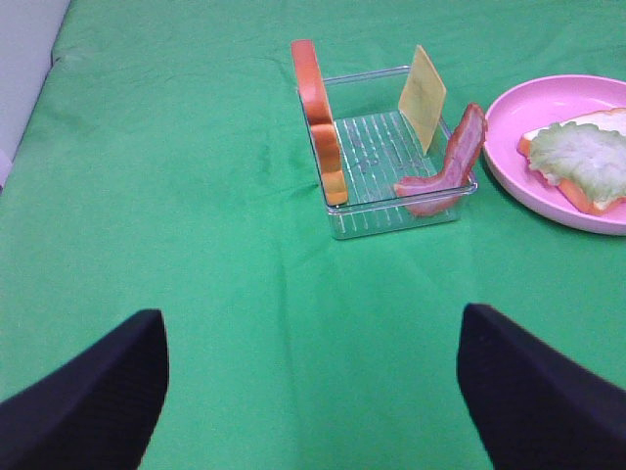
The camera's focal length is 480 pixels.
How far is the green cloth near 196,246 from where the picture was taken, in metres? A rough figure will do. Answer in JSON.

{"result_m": 0.46}

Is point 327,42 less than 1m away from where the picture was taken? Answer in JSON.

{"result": true}

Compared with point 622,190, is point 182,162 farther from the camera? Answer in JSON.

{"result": true}

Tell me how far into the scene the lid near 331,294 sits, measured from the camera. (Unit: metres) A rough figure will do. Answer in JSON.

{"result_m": null}

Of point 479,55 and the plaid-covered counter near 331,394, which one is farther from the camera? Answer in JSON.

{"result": null}

